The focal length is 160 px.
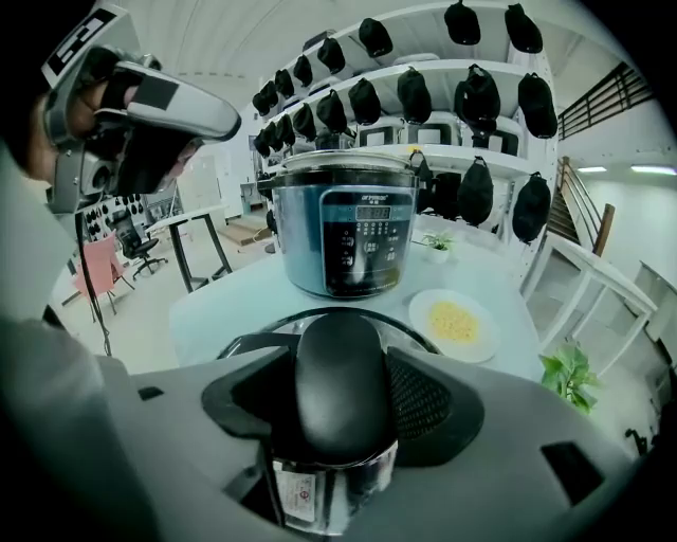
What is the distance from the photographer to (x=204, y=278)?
4.791 feet

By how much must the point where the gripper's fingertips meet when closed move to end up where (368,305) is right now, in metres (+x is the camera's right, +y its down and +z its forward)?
(0.060, 0.004, 0.151)

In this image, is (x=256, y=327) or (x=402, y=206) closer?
(x=402, y=206)

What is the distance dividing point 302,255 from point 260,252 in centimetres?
221.0

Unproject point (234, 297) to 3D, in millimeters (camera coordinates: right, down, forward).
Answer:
(-195, 52, 274)

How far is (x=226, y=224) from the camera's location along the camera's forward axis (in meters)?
3.48

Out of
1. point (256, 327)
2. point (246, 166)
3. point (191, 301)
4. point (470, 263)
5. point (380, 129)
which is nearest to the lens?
point (256, 327)

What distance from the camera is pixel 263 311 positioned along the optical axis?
24.5 cm

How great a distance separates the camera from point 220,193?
10.502 ft

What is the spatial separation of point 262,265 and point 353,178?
0.32 meters

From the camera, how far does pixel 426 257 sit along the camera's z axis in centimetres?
39.6

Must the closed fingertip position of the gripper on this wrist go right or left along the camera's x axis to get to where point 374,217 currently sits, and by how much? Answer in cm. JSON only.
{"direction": "right", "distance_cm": 5.1}

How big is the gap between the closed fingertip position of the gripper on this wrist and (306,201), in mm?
154

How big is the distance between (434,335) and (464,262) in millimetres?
310

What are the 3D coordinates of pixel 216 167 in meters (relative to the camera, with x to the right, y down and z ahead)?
(-2.912, -2.503, 2.933)

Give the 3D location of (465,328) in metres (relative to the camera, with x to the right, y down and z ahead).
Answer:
(0.199, 0.089, 0.198)

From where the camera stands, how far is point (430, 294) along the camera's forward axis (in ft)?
0.88

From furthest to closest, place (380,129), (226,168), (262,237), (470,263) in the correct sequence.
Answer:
(226,168), (262,237), (380,129), (470,263)

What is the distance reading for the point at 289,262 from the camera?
0.25 metres

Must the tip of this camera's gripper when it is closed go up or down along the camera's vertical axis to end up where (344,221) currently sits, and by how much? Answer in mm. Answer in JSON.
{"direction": "up", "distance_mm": 108}

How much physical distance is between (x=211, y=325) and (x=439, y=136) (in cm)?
113.3

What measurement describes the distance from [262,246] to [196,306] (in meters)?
2.33

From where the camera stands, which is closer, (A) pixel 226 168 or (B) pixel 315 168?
(B) pixel 315 168

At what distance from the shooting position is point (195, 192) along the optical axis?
8.918 ft

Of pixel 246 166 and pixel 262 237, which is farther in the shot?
pixel 246 166

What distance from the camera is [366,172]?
0.15m

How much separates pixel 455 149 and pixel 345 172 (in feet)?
2.22
